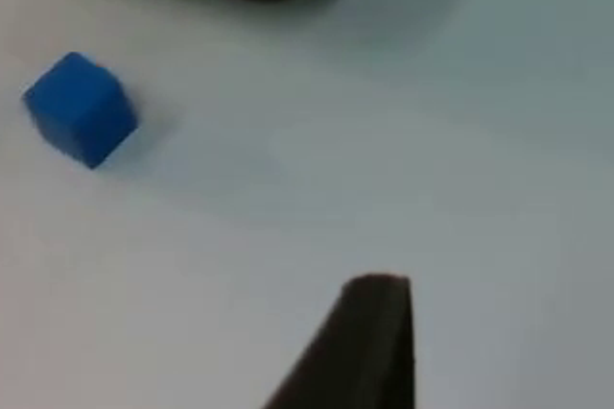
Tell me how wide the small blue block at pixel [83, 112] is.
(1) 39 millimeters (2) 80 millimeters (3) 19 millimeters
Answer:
1
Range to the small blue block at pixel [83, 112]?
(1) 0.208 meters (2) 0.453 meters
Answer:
2
